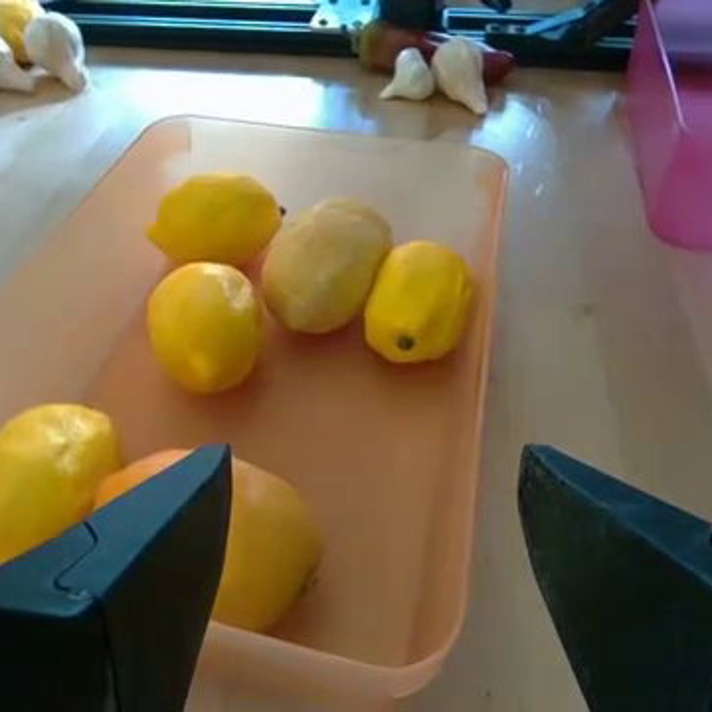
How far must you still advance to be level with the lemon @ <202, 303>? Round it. 16 cm
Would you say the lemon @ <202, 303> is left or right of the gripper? left
